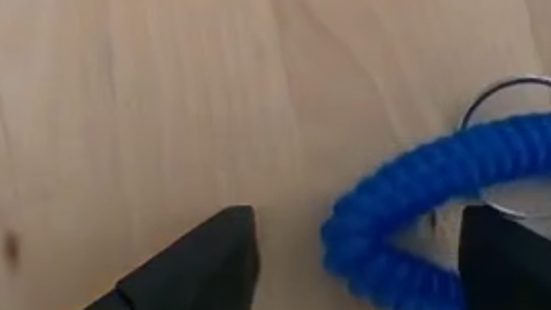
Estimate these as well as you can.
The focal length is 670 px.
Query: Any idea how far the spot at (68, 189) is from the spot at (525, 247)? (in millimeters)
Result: Around 67 millimeters.
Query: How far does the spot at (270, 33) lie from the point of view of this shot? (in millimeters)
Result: Roughly 109 millimeters from the viewpoint.
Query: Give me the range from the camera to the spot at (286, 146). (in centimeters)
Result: About 10.8 centimeters.
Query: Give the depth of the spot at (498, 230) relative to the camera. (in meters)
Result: Depth: 0.095 meters.
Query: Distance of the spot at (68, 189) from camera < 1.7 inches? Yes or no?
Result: No.
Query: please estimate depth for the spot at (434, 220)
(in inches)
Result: It's 4.3 inches away.
